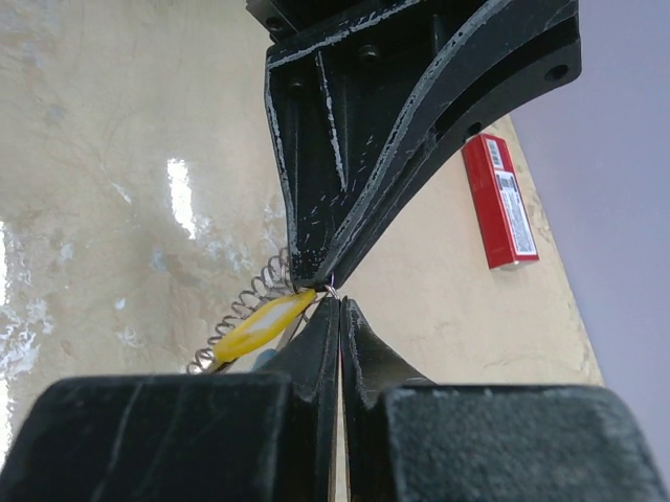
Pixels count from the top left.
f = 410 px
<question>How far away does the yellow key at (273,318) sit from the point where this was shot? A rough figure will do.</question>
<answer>130 millimetres.</answer>
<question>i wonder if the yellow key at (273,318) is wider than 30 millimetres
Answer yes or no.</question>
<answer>No.</answer>
